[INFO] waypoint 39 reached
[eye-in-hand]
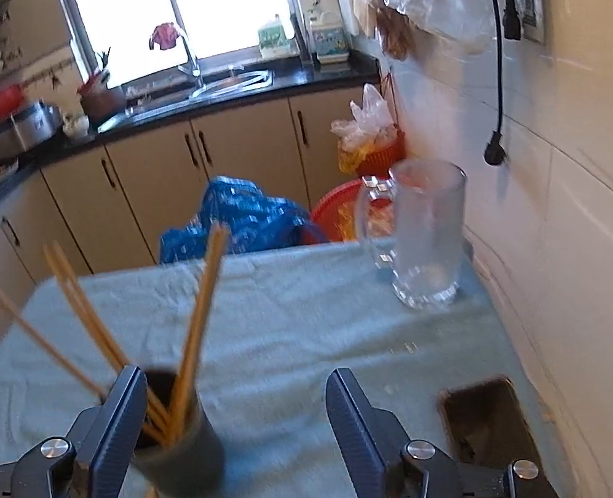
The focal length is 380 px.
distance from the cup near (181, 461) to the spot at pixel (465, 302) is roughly 34.8 centimeters
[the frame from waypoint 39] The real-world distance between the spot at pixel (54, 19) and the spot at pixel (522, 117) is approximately 208.7 centimeters.
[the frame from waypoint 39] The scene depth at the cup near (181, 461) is 22.9 centimeters.
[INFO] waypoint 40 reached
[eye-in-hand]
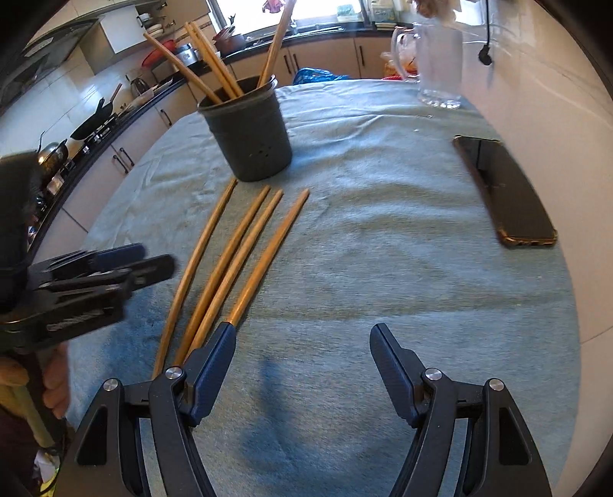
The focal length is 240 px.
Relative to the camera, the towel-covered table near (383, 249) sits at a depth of 17.0 centimeters.
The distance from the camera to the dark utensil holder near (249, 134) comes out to 19.4 centimeters.
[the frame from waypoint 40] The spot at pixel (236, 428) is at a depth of 12.4 centimeters.
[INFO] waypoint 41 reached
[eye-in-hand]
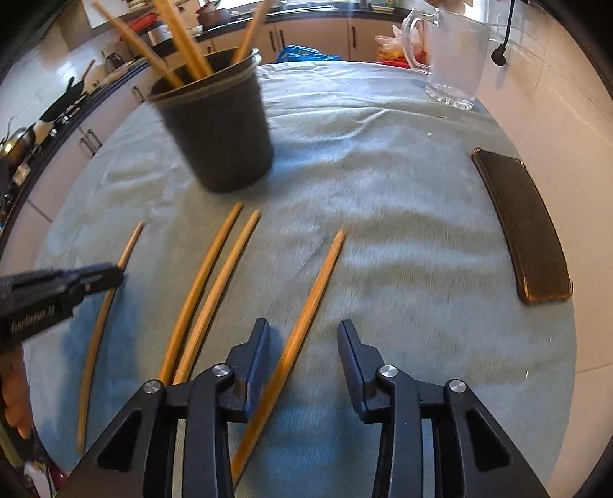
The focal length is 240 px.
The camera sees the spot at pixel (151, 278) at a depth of 15.6 centimeters.
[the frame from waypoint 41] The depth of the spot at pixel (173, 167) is 21.1 centimeters.
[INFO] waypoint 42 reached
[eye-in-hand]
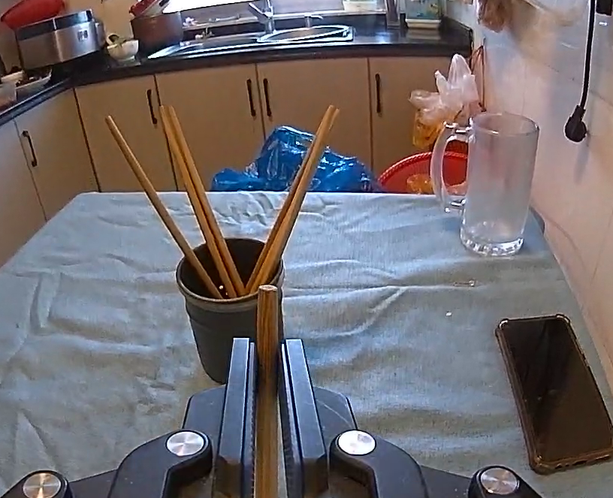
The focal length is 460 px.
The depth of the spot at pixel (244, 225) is 60.0 centimeters.
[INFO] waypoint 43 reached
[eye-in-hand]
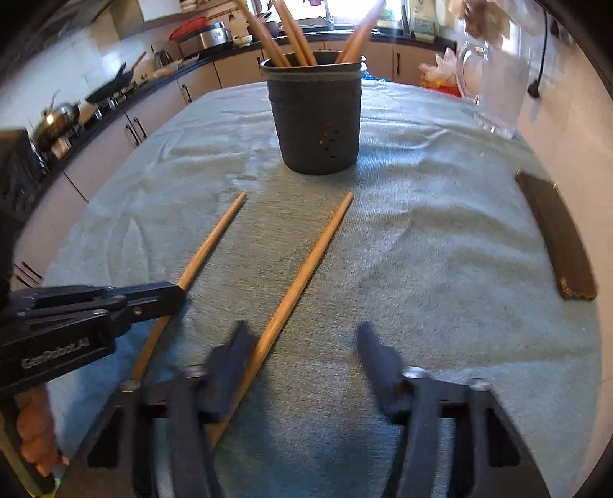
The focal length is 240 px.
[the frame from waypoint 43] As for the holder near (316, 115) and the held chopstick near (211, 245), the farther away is the held chopstick.
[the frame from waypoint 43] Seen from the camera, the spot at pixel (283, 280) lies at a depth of 14.8 centimeters.
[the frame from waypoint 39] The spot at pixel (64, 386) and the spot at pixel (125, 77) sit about 183.3 centimeters from each other.
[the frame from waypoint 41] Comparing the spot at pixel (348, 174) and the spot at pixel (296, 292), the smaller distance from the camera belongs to the spot at pixel (296, 292).
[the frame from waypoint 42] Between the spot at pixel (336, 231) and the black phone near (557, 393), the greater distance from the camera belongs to the spot at pixel (336, 231).
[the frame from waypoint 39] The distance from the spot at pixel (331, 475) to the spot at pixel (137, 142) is 137.3 centimeters.
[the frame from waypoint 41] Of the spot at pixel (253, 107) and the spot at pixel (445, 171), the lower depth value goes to the spot at pixel (253, 107).
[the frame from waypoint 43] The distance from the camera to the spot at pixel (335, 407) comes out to 10.5 centimeters.
